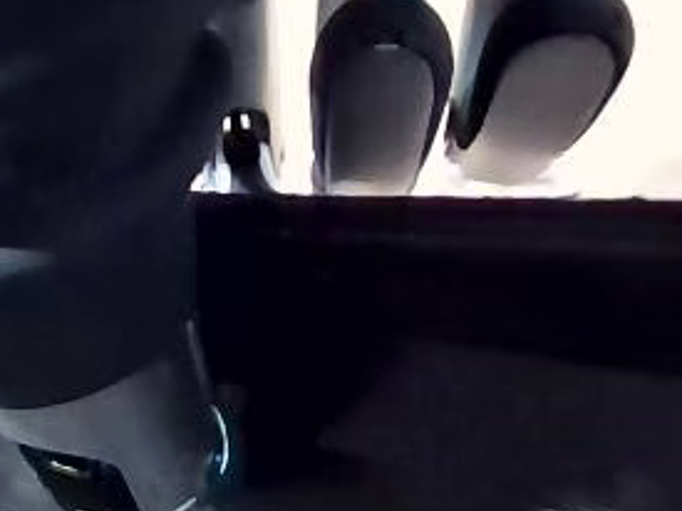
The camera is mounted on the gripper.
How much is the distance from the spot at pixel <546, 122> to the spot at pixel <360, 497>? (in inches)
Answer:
approximately 2.4 in
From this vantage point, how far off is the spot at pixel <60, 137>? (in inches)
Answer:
approximately 2.4 in
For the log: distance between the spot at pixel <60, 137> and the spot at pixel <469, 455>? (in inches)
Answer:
approximately 3.0 in
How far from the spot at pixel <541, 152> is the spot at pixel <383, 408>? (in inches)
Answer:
approximately 1.8 in
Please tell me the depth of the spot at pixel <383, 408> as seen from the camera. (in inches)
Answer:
approximately 4.6 in
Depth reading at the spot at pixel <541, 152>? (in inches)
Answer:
approximately 4.8 in
